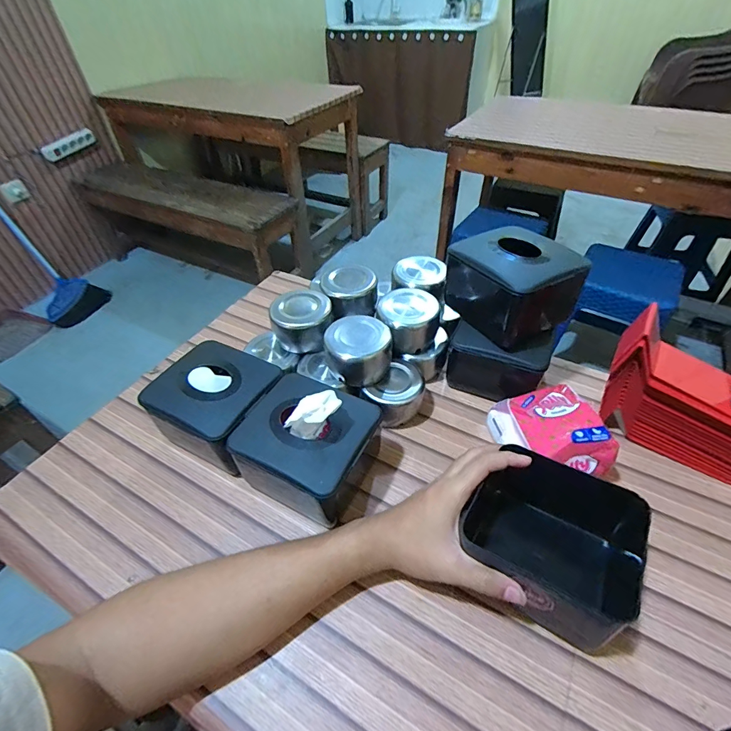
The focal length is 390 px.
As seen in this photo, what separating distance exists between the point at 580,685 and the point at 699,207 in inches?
51.57

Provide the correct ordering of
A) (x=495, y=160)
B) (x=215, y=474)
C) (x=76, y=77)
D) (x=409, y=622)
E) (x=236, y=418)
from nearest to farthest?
(x=409, y=622) → (x=236, y=418) → (x=215, y=474) → (x=495, y=160) → (x=76, y=77)

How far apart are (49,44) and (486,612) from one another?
2.61 meters

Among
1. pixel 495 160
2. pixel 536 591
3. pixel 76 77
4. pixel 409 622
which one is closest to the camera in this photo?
pixel 536 591

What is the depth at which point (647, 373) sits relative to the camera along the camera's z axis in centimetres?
40.3

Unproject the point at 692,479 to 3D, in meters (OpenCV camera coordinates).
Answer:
(0.368, 0.128, 0.435)

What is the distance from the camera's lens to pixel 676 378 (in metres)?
0.40

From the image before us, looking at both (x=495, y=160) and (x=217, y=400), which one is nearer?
(x=217, y=400)

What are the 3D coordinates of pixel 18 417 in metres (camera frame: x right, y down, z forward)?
(-0.855, 0.127, 0.954)

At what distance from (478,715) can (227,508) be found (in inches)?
11.59

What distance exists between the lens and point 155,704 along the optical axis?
0.944ft

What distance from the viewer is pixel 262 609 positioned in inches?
12.37

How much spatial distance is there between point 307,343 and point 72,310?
1.99 m

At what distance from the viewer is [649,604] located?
0.35 m

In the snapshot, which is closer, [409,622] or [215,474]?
[409,622]

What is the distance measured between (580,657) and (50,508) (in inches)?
21.92

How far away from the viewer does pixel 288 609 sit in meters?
0.32

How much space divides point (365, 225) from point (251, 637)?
2234 millimetres

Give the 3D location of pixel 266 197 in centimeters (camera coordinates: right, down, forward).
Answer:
(-39.8, -67.9, 156.1)

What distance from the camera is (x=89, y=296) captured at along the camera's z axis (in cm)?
199.7

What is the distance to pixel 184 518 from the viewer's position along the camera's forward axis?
16.63 inches

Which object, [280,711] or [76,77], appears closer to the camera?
[280,711]

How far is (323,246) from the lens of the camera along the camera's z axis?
205.9 centimetres
